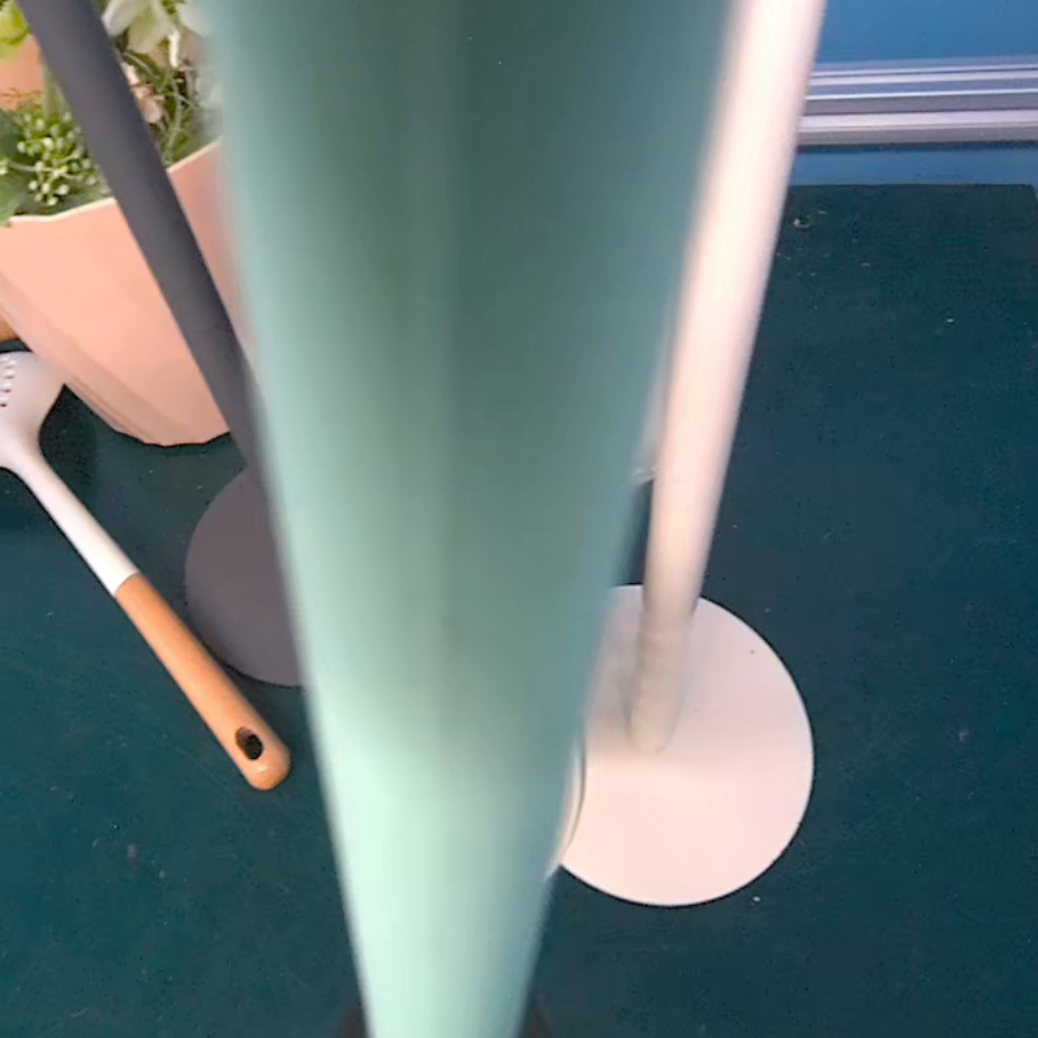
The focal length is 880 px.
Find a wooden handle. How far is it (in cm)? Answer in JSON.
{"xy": [247, 734], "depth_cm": 41.9}
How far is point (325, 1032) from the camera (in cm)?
36.6
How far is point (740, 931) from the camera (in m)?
0.36
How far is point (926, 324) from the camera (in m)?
0.50
